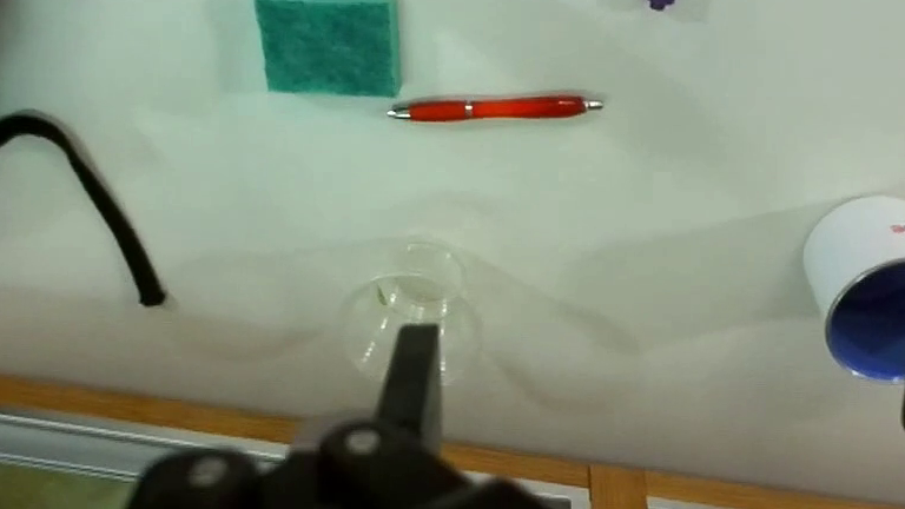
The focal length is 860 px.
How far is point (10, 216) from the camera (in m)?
0.623
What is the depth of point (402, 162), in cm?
58.1
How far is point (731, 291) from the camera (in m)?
0.626
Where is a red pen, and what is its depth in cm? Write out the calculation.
Pixel: (497, 110)
Endpoints: (386, 112), (602, 104)
Span in the image = sqrt((602 - 386)**2 + (112 - 104)**2) = 216 px
Real span ~ 13.7 cm
Depth = focal length * real span / span in the image = 860 * 13.7 / 216 = 54.5 cm
